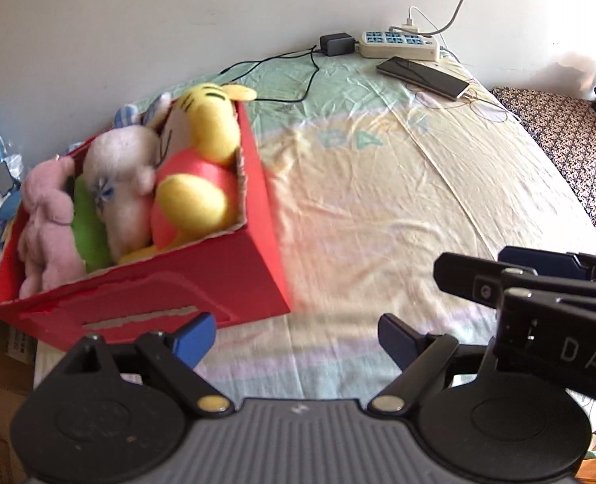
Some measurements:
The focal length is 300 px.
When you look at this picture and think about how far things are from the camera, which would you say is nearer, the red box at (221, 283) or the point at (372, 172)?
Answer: the red box at (221, 283)
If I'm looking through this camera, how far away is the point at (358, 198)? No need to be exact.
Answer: 0.31m
